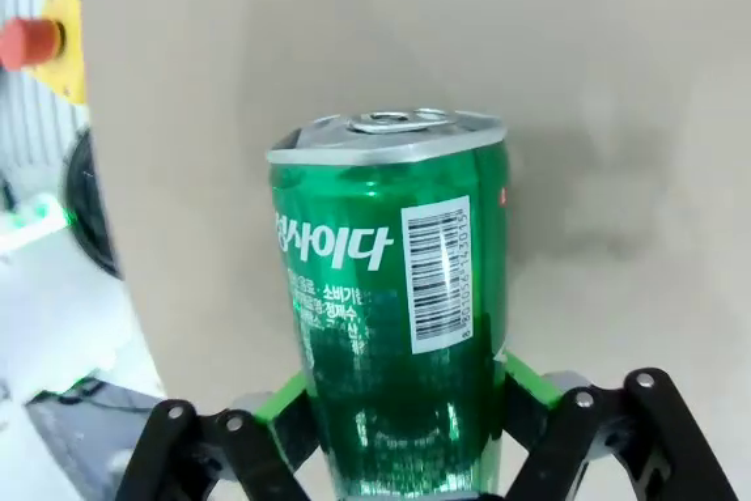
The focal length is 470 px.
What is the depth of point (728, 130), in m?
0.133
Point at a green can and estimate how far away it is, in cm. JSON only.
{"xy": [390, 196], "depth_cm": 8.4}
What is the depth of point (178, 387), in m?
0.213
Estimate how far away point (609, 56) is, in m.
0.134
